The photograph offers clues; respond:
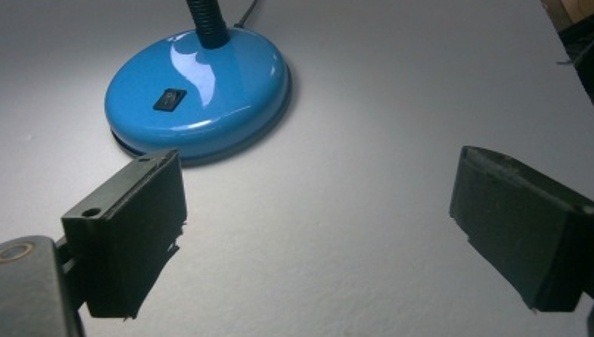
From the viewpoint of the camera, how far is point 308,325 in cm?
14.6

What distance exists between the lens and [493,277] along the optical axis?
0.152 m

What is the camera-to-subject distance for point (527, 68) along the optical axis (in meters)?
0.244

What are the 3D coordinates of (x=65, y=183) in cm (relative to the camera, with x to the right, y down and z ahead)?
(-15.6, 1.0, 21.3)

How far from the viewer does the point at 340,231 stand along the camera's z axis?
0.174 meters

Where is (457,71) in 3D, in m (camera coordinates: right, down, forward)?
(0.126, -0.076, 0.250)

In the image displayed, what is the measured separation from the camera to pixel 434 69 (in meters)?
0.253

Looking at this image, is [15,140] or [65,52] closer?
[15,140]

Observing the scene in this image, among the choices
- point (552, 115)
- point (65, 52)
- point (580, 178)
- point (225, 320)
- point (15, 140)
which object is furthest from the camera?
point (65, 52)

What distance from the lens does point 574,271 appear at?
0.213 feet

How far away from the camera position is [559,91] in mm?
225

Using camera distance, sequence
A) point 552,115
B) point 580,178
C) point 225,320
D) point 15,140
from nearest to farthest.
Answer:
point 225,320
point 580,178
point 552,115
point 15,140

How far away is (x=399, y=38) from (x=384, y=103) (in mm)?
89

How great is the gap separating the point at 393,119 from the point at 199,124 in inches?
5.16

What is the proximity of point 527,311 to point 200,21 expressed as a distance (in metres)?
0.266

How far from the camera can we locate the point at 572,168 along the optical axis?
18.5cm

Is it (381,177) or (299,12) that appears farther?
(299,12)

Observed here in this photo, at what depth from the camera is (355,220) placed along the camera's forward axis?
6.98 inches

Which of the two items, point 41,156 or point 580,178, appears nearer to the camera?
point 580,178

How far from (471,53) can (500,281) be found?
0.191m

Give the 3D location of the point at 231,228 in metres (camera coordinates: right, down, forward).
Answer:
(-0.037, 0.034, 0.181)

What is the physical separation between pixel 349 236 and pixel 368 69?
0.489 feet
